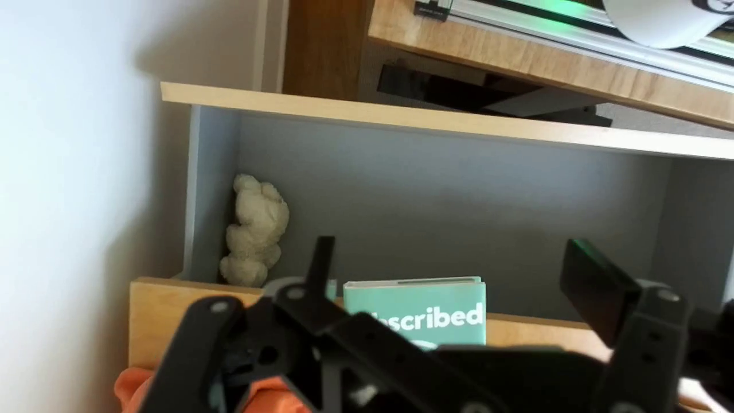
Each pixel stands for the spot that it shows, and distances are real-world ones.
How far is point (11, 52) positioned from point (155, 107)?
23.3 centimetres

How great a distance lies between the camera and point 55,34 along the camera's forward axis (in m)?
0.427

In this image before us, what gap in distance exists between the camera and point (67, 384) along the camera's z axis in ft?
1.658

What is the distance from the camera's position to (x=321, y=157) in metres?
0.715

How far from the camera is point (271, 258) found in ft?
2.339

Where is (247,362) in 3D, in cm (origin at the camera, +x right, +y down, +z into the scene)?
(-3.2, 4.1, 11.2)

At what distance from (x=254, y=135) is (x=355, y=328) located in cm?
66.6

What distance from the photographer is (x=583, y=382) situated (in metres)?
0.086

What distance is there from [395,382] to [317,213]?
0.663 m

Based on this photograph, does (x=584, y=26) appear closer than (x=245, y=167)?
Yes

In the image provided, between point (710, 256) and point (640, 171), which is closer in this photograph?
point (710, 256)

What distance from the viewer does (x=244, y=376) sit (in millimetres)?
112

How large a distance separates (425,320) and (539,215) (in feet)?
1.135

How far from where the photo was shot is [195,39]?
0.709 metres

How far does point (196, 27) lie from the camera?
27.91 inches

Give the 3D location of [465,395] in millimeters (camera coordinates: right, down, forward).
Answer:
(16, 32, 72)

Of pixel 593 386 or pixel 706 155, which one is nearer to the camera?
pixel 593 386

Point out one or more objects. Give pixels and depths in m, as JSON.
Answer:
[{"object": "white plush toy", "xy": [256, 229], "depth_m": 0.666}, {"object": "book", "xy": [415, 312], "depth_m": 0.479}]
